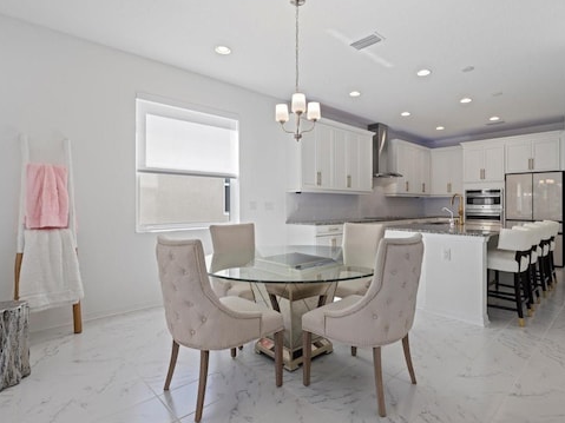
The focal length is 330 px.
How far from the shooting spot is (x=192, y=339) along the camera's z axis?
1.85 metres

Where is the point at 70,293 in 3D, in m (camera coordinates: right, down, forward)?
(-1.76, 0.69, 2.99)

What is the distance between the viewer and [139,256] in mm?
3634

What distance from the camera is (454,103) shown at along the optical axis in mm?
4649

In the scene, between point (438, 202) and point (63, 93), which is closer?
point (63, 93)

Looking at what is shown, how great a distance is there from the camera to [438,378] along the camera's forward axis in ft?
6.72

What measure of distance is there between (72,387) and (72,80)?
2573mm

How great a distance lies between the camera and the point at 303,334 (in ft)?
6.70

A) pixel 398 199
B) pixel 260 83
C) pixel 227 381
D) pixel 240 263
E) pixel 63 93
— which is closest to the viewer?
pixel 227 381

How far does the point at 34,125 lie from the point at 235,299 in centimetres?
237

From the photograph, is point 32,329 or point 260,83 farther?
point 260,83

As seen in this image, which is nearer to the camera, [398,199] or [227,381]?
[227,381]

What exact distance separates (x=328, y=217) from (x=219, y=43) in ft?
10.4

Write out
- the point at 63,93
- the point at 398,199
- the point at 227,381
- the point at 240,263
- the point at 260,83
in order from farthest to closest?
the point at 398,199
the point at 260,83
the point at 63,93
the point at 240,263
the point at 227,381

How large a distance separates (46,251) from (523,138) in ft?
23.1

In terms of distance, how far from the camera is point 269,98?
4.62 metres

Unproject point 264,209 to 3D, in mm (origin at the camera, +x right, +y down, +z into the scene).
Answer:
(-218, -38, 4572)

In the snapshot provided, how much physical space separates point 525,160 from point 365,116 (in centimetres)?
307

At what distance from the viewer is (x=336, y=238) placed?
4.67 m

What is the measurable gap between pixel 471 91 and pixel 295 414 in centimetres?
433

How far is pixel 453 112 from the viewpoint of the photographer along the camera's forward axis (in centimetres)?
513

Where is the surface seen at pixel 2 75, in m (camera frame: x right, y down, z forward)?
(-2.26, -1.12, 2.92)

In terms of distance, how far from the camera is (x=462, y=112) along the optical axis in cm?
510
